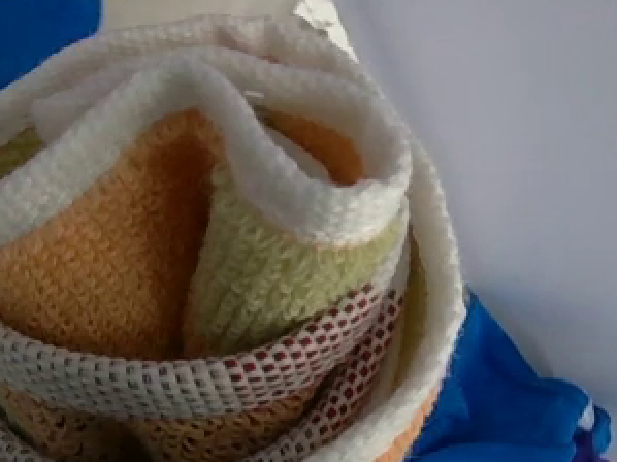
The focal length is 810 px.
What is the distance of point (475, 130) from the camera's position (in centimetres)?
52.4

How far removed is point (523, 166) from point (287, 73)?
1.559 ft

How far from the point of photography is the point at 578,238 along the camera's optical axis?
58.5cm

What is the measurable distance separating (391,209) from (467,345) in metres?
0.726

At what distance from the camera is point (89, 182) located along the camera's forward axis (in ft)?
0.225

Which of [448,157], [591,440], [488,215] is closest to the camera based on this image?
[448,157]

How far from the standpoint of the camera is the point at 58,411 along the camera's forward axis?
0.070 m

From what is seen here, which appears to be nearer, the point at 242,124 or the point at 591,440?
the point at 242,124

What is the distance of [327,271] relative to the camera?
0.069 metres

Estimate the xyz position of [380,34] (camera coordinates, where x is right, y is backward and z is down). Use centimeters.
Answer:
(4.0, -48.0, -11.2)

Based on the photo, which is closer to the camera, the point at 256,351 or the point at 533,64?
the point at 256,351

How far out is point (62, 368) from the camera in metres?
0.067

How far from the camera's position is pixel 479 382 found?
77.4 cm

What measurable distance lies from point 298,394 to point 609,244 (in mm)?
539

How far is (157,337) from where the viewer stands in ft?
0.245

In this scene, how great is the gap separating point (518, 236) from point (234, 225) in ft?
1.900

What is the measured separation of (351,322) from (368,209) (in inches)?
0.43

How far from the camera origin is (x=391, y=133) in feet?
0.249

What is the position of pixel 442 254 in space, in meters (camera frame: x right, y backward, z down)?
(0.013, -0.080, 0.002)

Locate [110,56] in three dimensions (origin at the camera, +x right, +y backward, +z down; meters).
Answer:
(-0.020, -0.081, -0.018)

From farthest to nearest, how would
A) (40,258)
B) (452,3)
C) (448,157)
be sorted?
(448,157) > (452,3) > (40,258)

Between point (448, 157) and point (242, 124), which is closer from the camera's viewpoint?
point (242, 124)

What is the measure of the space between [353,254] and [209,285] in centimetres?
1.3
